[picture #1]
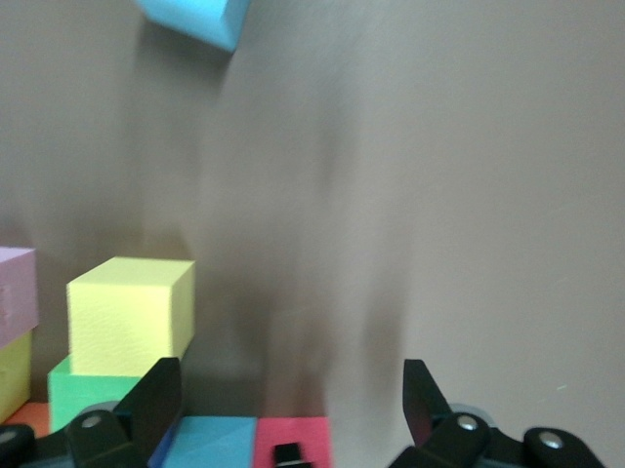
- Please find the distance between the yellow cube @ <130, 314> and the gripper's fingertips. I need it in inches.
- About 4.7 inches
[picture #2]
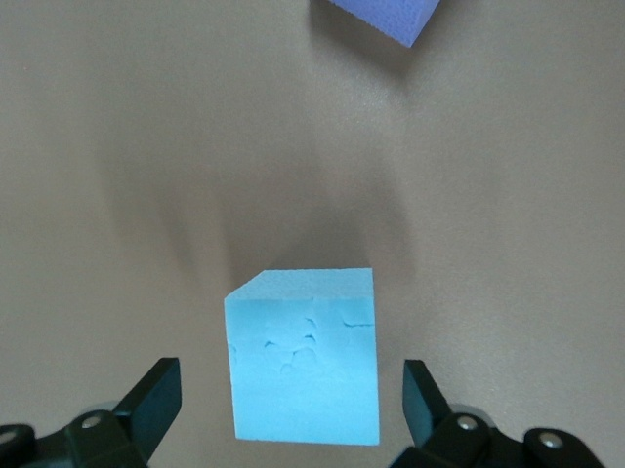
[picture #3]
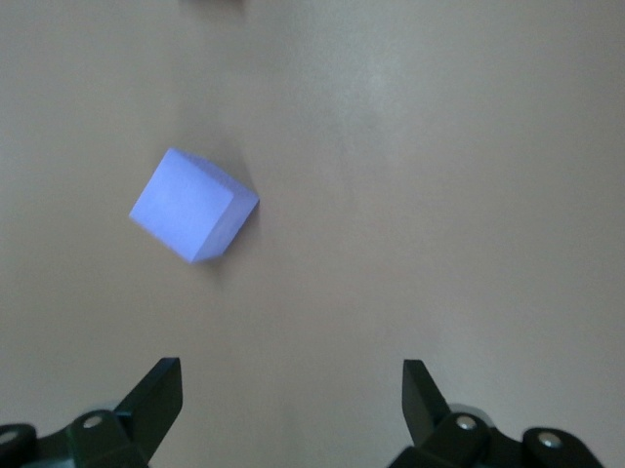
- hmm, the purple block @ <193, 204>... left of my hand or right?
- Left
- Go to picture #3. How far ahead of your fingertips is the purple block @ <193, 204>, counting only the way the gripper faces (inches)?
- About 4.4 inches
